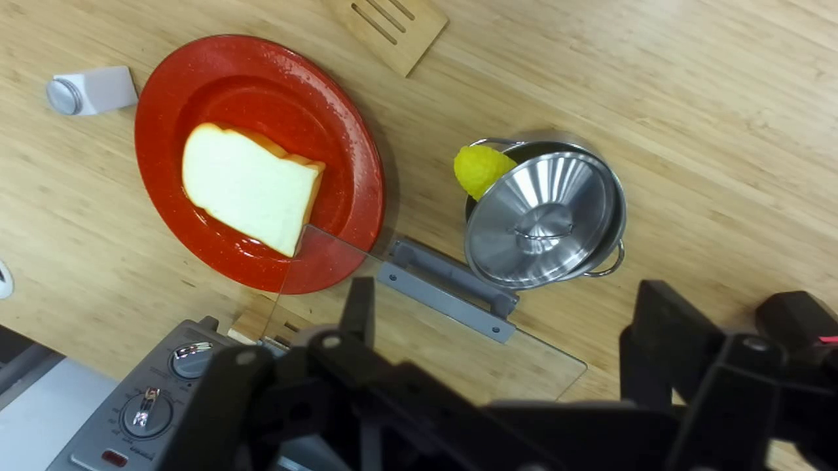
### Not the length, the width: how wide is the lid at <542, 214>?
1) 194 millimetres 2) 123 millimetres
2

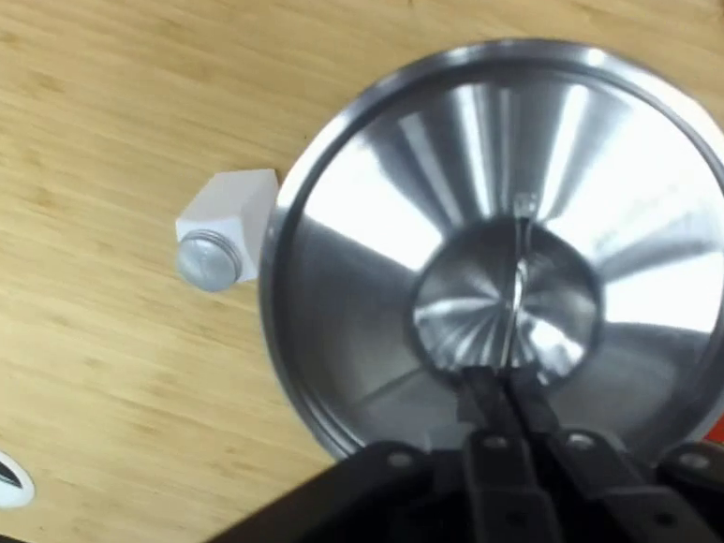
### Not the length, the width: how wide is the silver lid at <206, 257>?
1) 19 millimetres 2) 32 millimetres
2

